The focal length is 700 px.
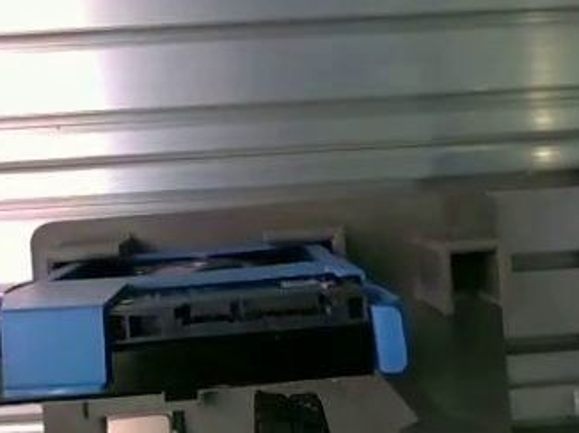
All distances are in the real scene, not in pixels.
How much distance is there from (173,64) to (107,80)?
0.03 metres

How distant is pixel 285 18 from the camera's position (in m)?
0.33

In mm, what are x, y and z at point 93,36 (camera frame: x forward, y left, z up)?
(323, 94, 86)

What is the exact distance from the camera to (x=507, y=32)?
1.117 ft

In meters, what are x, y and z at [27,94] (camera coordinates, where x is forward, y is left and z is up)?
(0.323, 0.125, 0.058)

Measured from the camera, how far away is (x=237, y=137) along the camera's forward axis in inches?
13.10

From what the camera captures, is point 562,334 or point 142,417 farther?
point 562,334

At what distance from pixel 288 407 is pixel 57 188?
0.687ft

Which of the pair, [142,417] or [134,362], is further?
[142,417]

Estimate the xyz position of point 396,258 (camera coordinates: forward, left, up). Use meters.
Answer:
(0.337, -0.050, -0.019)

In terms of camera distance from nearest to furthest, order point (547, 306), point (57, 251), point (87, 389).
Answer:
point (87, 389), point (57, 251), point (547, 306)

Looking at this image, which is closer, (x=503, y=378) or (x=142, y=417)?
(x=142, y=417)

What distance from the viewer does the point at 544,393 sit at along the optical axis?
1.159 ft

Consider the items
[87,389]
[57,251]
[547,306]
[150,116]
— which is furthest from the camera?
[547,306]

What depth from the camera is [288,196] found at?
1.105 ft

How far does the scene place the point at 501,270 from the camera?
0.30 meters

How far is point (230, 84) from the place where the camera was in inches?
13.00

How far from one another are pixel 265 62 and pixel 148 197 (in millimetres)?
85

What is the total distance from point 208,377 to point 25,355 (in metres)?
0.05

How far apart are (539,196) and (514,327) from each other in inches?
2.53

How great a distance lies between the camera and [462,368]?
1.127 feet

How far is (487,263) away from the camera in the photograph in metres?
0.31

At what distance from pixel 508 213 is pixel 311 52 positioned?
0.12 meters
